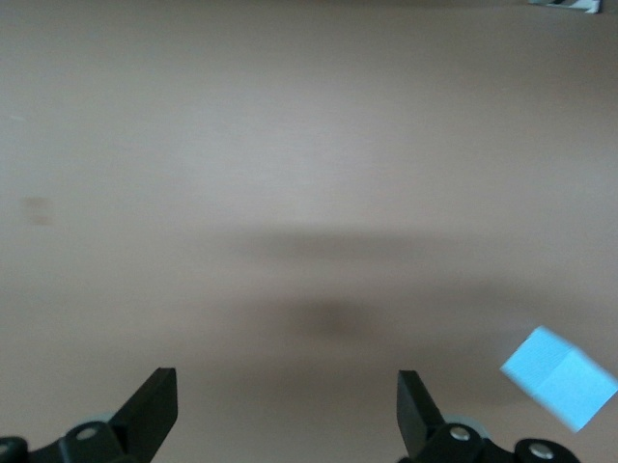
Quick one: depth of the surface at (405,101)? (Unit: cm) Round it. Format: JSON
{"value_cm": 38}
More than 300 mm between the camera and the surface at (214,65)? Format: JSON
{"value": true}
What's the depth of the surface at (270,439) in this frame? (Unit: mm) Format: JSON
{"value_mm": 422}
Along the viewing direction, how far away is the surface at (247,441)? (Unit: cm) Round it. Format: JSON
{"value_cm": 42}
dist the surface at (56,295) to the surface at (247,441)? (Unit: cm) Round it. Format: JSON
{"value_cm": 26}
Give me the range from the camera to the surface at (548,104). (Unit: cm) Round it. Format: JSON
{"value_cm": 38}
